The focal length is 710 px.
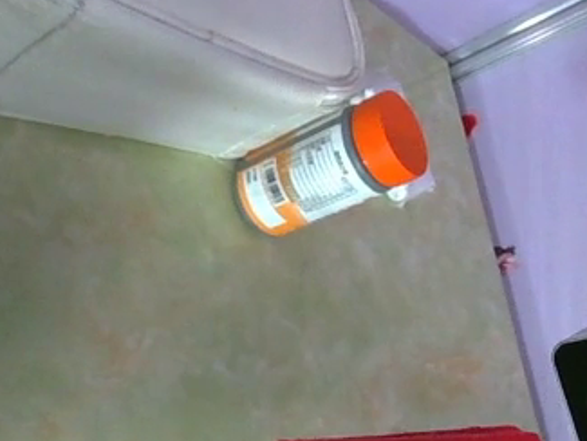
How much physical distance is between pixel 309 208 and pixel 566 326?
47.0cm

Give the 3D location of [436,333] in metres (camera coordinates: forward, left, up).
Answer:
(0.593, -0.121, -0.095)

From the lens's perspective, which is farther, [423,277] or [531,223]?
[531,223]

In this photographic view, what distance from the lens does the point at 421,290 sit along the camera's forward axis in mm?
598

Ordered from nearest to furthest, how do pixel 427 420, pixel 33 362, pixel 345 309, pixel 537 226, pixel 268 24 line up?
1. pixel 33 362
2. pixel 268 24
3. pixel 345 309
4. pixel 427 420
5. pixel 537 226

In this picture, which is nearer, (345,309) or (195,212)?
(195,212)

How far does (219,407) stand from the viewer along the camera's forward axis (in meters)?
0.366

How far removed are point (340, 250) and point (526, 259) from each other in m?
0.374

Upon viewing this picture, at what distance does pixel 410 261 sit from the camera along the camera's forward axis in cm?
60.0

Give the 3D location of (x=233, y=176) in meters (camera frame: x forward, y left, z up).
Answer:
(0.440, 0.036, 0.027)

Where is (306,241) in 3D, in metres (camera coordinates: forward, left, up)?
(0.483, -0.009, -0.014)

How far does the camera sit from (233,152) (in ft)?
1.392

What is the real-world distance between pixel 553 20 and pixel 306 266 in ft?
1.685

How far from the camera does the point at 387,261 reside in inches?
22.22

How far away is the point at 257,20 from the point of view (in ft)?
1.130

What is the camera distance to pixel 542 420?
0.746 meters

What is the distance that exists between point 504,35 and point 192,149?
1.842 feet

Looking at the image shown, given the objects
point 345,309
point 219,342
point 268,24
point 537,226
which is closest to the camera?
point 268,24

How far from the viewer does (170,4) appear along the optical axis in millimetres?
294

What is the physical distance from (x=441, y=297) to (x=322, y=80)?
12.11 inches

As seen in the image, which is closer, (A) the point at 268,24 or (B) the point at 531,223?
(A) the point at 268,24

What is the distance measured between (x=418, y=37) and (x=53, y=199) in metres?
0.598

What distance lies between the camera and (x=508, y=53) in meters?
0.847
